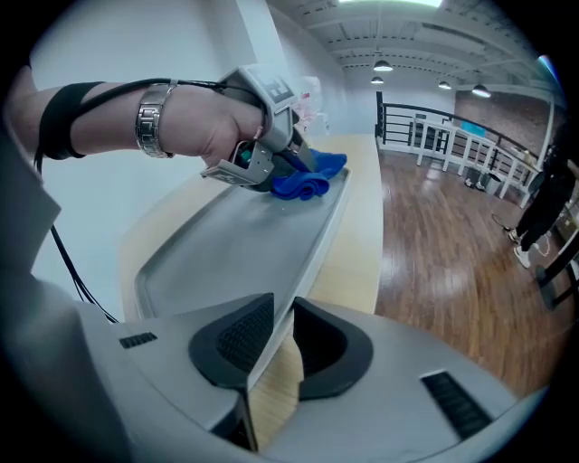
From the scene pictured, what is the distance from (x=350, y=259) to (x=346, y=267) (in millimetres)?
12

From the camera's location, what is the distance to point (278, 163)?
194 millimetres

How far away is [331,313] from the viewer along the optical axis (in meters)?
0.075

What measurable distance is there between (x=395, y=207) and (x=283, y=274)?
1552 millimetres

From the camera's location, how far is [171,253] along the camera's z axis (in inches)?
8.32

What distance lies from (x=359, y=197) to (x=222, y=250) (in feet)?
0.794

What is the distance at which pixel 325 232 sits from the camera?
5.84 inches

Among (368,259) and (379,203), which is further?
(379,203)

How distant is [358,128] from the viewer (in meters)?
3.151

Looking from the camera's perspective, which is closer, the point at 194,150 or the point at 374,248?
the point at 194,150

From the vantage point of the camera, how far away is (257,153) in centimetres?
13.9

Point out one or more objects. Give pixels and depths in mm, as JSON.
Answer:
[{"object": "tray", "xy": [235, 243], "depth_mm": 192}]

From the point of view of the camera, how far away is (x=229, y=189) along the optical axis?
314 mm

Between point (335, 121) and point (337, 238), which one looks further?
point (335, 121)

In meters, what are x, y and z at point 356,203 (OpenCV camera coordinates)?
(0.119, -0.045, 0.212)

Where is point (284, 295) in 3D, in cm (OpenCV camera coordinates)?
(-0.2, 6.6, 12.8)

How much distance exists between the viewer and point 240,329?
0.065 metres

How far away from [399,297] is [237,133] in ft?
3.534
